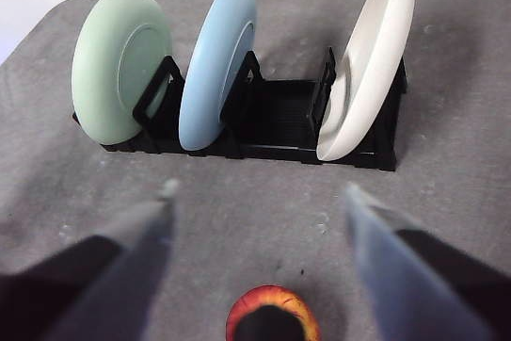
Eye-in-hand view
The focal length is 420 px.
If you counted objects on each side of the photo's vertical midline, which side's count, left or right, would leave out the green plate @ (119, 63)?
right
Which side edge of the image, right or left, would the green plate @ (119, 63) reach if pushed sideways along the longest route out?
right
